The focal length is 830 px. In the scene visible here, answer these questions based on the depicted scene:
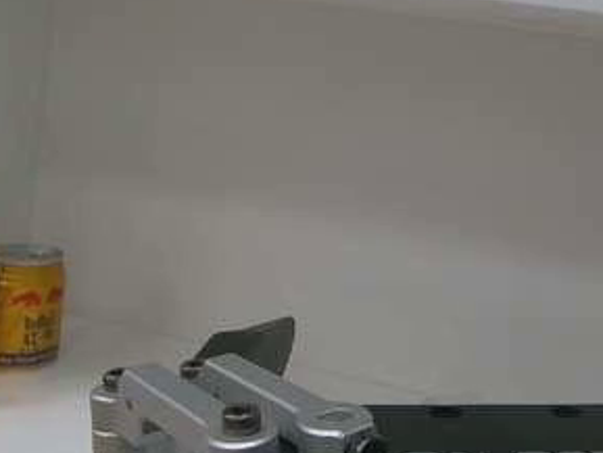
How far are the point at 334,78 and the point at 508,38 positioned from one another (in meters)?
0.157

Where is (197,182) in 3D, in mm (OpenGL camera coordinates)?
(-94, 42, -787)

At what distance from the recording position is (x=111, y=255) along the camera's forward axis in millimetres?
835

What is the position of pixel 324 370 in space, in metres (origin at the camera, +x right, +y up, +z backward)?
(0.023, -0.129, -0.764)

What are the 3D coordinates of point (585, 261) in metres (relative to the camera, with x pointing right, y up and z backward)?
(0.235, -0.031, -0.661)

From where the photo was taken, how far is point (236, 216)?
0.777 metres

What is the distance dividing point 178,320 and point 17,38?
29.9 centimetres

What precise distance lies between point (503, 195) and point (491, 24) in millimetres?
148

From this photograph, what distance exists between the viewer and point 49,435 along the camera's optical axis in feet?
2.027

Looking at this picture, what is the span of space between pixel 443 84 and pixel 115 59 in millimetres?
317

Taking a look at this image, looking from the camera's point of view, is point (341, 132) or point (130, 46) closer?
point (341, 132)

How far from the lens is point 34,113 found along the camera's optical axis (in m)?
0.833

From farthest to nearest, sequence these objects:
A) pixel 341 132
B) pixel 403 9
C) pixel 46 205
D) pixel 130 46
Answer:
pixel 46 205 > pixel 130 46 > pixel 341 132 > pixel 403 9

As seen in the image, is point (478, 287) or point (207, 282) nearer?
point (478, 287)

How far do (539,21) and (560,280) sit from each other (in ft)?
0.800

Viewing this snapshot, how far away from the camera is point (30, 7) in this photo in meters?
0.794

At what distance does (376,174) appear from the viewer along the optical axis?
71.8 cm

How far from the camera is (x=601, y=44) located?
62.6 cm

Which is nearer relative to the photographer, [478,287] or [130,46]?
[478,287]

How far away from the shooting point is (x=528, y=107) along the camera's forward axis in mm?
657

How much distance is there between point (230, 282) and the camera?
31.10 inches

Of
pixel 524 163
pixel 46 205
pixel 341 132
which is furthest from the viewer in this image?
pixel 46 205

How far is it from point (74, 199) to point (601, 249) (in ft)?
1.649
